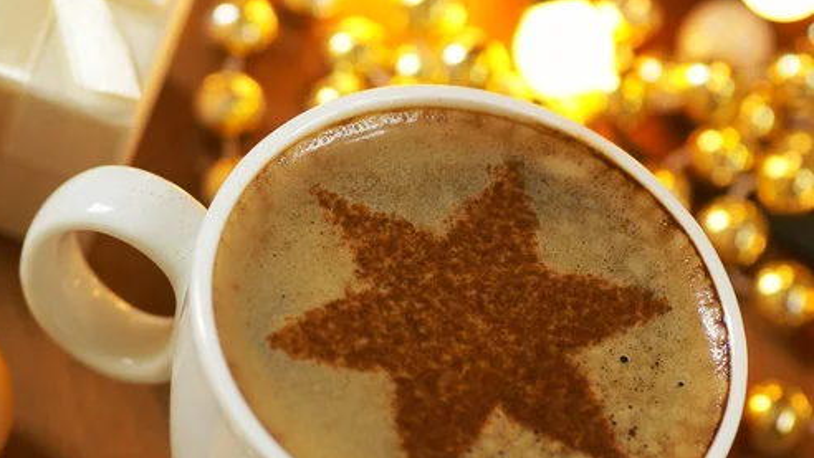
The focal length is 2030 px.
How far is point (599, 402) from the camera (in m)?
0.30
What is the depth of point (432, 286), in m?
0.31
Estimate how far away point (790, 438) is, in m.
0.38
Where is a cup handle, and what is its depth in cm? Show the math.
Location: (85, 291)
Edges: (100, 371), (118, 166)
Span in pixels = sqrt((118 - 100)^2 + (371 - 166)^2) = 206 px
Physical span: about 3.4 cm
Depth = focal length * physical span / span in pixels = 2030 * 3.4 / 206 = 33.5 cm
